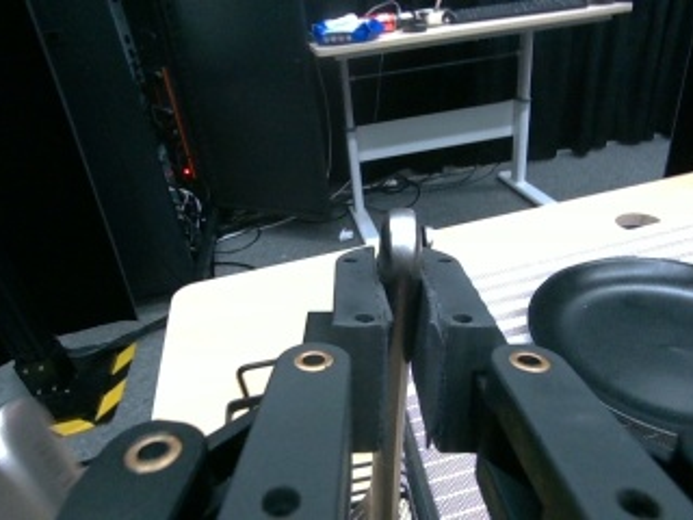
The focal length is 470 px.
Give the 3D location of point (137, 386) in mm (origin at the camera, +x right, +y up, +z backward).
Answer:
(-578, -350, -1292)

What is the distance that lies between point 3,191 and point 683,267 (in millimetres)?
1339

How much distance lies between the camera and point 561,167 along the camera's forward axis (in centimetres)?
224.2

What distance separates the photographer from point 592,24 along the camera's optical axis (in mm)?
2060

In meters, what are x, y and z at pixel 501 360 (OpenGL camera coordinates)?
(0.024, -0.015, -0.072)

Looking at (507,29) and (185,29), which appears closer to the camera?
(507,29)

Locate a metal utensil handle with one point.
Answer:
(399, 245)

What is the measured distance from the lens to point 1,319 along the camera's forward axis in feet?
3.782

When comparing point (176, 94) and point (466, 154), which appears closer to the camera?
point (176, 94)

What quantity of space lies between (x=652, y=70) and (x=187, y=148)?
2.151 meters

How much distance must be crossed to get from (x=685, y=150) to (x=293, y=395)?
172.8 centimetres

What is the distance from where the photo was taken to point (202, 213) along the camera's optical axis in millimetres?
1837

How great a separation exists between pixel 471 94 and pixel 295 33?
0.900 metres

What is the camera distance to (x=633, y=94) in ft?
7.489

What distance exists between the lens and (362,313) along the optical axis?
0.083 meters

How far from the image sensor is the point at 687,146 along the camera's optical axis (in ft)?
4.596

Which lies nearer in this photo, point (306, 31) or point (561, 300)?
point (561, 300)

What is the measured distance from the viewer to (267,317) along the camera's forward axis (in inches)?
19.06
